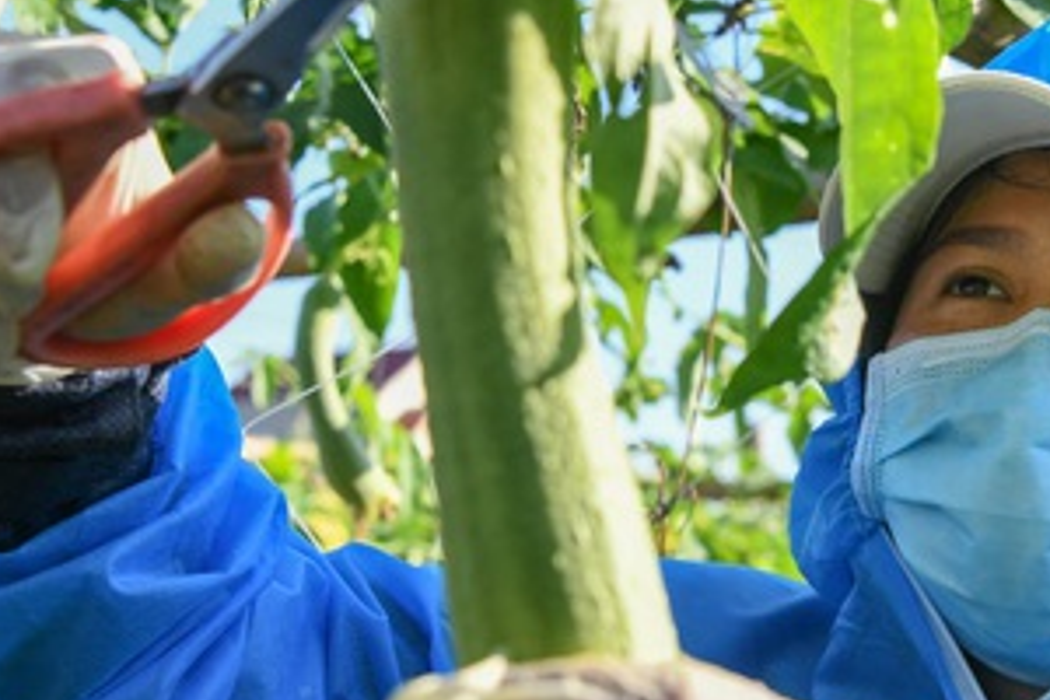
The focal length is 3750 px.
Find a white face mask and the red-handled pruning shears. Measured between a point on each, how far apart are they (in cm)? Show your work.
White face mask: at (1013, 484), depth ≈ 158.3 cm
Red-handled pruning shears: at (96, 145), depth ≈ 106.5 cm
Offset across the image ≈ 31.9 cm
Depth offset = 158.3 - 106.5 = 51.8 cm
Total distance = sqrt(offset across the image^2 + depth offset^2) = sqrt(31.9^2 + 51.8^2) = 60.8 cm
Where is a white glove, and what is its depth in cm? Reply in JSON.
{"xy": [12, 211], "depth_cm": 104.0}
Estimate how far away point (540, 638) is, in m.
0.898
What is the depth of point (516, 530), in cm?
89.5
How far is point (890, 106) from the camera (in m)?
1.065
